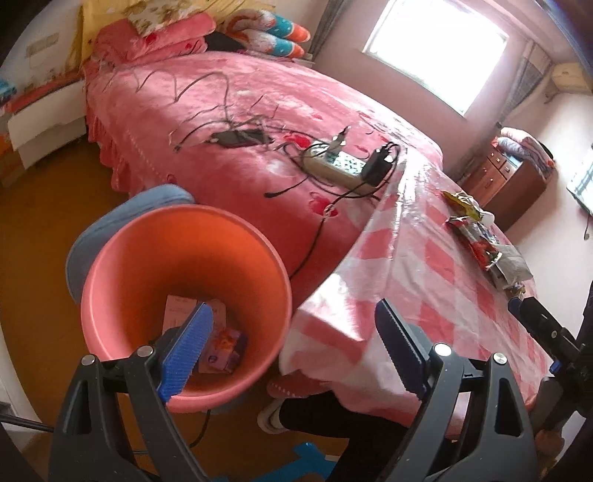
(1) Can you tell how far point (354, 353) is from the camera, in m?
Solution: 0.138m
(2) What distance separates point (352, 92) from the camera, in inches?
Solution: 53.6in
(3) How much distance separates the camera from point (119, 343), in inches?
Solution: 6.8in
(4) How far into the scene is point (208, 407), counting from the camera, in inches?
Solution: 5.5in
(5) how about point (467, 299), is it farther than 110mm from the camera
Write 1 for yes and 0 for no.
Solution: 1
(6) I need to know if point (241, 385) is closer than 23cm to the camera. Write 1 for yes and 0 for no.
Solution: 1
